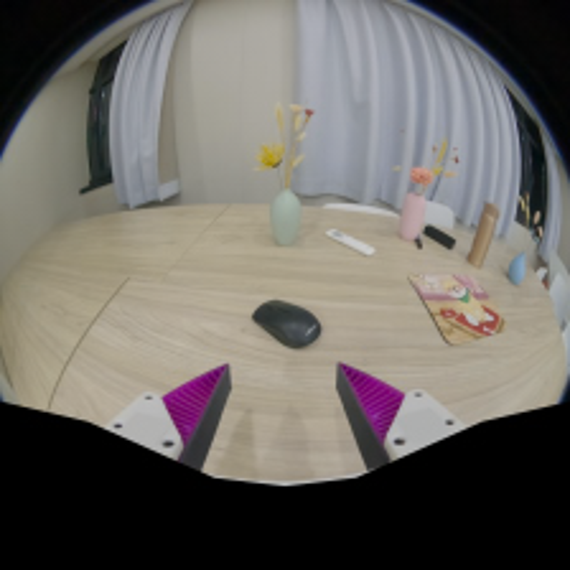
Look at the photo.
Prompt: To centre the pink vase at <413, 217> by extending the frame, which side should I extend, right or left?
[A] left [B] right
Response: B

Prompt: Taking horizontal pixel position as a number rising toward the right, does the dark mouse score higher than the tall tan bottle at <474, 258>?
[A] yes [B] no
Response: B

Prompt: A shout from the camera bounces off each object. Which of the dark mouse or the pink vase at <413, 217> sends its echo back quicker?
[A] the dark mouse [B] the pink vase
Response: A

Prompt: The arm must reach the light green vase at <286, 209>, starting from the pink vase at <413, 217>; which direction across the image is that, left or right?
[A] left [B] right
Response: A

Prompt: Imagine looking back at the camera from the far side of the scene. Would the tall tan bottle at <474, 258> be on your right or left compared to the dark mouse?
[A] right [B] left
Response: B

